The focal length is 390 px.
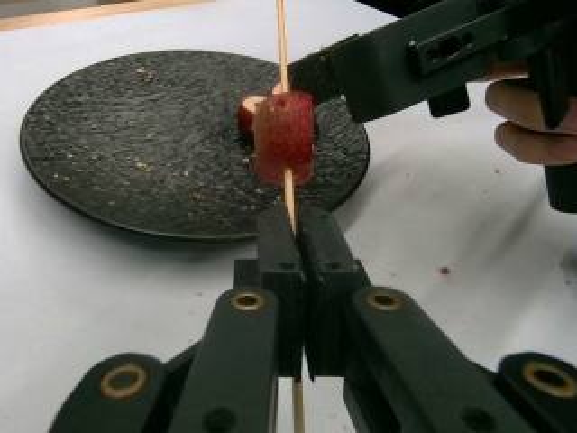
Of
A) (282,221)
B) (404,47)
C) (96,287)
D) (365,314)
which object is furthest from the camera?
(96,287)

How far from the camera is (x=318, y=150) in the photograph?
0.836 ft

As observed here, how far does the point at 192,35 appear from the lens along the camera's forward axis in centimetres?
39.3

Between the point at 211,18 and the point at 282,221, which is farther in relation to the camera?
the point at 211,18

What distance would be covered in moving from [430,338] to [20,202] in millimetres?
214

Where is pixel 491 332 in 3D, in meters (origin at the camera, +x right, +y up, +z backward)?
(0.094, -0.054, -0.191)

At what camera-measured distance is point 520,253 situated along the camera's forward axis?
23.5 cm

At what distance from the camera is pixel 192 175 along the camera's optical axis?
0.221 meters

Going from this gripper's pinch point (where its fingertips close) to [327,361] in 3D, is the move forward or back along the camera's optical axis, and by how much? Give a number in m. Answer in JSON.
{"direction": "back", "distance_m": 0.033}

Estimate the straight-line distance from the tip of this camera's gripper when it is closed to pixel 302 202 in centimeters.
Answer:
9.8

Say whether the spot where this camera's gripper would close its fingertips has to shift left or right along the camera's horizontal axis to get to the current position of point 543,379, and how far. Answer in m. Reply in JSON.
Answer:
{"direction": "right", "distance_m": 0.039}

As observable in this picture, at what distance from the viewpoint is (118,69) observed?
0.276 m

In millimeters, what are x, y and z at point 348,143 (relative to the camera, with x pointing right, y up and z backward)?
(38, 47, -254)

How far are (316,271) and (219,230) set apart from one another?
0.109 metres

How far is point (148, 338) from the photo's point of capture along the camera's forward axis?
6.22 inches

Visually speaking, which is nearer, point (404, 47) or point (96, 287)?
point (404, 47)

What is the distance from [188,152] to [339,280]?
0.182 meters

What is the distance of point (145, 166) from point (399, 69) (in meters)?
0.147

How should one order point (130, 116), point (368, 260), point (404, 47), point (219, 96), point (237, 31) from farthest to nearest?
1. point (237, 31)
2. point (219, 96)
3. point (130, 116)
4. point (368, 260)
5. point (404, 47)

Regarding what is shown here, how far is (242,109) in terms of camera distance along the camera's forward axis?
0.250 m

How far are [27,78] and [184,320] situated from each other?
0.816 feet

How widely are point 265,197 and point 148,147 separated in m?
0.081

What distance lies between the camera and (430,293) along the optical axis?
20.3cm

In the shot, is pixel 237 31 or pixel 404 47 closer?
pixel 404 47

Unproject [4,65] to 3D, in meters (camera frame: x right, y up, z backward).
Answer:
(-0.229, 0.122, -0.294)

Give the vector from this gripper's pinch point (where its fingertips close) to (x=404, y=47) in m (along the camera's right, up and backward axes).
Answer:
(0.040, 0.064, -0.021)

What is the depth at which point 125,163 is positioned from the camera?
216mm
